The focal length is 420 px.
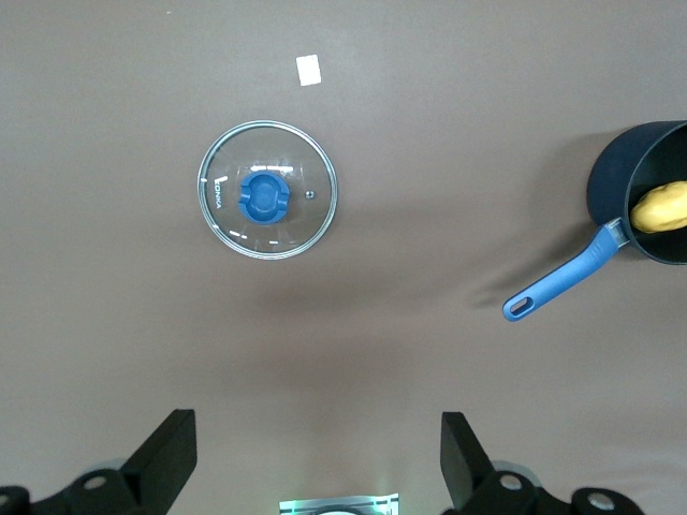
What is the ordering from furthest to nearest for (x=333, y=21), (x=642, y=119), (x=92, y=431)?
(x=92, y=431)
(x=642, y=119)
(x=333, y=21)

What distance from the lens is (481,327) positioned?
0.592m

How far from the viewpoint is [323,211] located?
0.526 metres

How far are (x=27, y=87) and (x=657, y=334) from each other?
88.9 cm

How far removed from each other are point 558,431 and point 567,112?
19.02 inches

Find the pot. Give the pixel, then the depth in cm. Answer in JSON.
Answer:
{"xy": [617, 181], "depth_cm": 48.1}

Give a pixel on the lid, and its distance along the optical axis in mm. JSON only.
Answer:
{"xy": [267, 188], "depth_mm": 474}

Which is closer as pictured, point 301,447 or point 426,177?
point 426,177

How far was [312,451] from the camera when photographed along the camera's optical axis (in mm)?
640

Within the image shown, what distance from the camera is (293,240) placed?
1.757 feet

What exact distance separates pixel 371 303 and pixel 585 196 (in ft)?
1.034

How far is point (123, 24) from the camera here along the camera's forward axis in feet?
1.486

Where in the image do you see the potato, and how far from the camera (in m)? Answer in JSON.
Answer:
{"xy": [660, 206], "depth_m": 0.479}

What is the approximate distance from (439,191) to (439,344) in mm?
220

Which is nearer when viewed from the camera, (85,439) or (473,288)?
(473,288)

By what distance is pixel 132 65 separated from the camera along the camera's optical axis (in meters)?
0.466

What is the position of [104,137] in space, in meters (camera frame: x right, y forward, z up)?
(-0.286, 0.487, 0.147)

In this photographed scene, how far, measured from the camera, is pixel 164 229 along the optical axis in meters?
0.524

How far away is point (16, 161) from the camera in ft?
1.604

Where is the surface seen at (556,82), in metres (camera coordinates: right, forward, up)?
(0.254, 0.499, 0.218)
